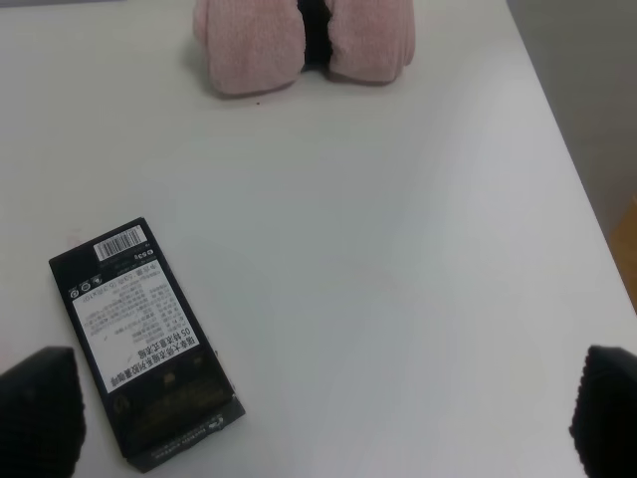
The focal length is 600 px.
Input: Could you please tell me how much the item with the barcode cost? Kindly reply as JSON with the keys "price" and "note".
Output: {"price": null, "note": "The photo doesn't show what it cost, so I can't tell."}
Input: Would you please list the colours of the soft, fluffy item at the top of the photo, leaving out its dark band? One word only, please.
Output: Pink
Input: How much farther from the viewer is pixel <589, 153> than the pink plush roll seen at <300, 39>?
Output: Depth difference is 74.1cm.
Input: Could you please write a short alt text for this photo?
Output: A black box with a printed label and a soft pink item with a dark band rest on a white table.
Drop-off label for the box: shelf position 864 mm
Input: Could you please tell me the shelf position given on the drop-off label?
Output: 864 mm
